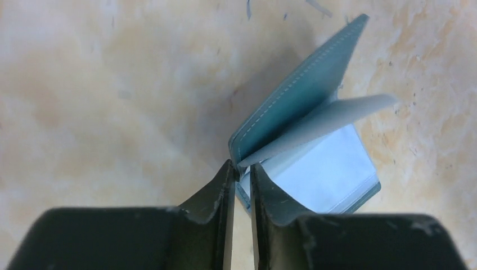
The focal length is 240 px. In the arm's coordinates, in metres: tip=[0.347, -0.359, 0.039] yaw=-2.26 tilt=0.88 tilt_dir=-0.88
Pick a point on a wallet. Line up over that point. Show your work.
Wallet: pixel (297, 136)
Where the gripper would land: (235, 162)
Error right in the image ~ 0.028 m
Error up in the image ~ 0.019 m
Image right, in the arm's axes = (cos(yaw), sin(yaw)) = (cos(-2.26), sin(-2.26)) = (-0.636, -0.772)
Image up, in the arm's axes = (-sin(yaw), cos(yaw)) = (0.772, -0.636)
Move = error right * image right + error up * image up = 0.028 * (-0.636, -0.772) + 0.019 * (0.772, -0.636) = (-0.003, -0.034) m
Target = tip + move = (0.347, -0.359) + (-0.003, -0.034) = (0.344, -0.393) m
Distance to move = sqrt((-0.003)**2 + (-0.034)**2) = 0.034 m
Lined up already (within 0.02 m)? 0.034 >= 0.02, so no
